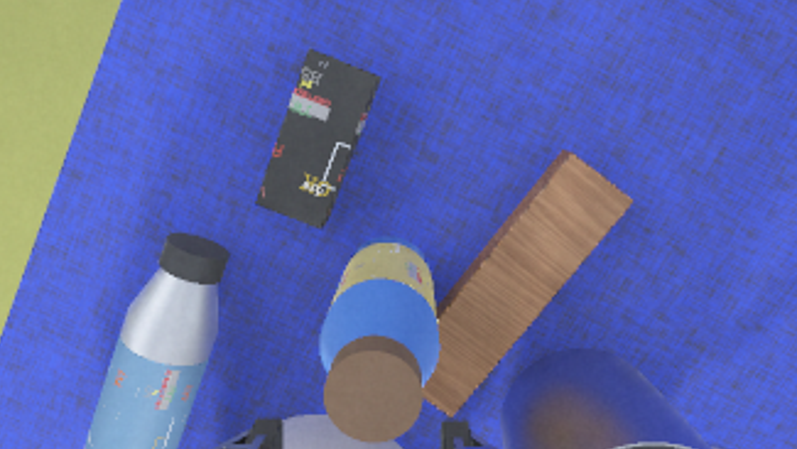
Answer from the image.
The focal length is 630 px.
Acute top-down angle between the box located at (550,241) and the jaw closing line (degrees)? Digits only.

53

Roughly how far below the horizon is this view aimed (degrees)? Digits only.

80

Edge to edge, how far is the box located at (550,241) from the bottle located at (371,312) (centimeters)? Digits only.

0.7

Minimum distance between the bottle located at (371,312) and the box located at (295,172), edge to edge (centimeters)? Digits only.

2.1

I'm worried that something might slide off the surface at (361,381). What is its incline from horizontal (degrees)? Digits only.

0

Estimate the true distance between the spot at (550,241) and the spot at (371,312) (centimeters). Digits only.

11.9

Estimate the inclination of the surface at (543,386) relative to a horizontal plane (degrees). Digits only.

88

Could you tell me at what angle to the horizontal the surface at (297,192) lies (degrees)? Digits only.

0

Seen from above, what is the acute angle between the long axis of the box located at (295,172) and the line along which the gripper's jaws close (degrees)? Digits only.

69

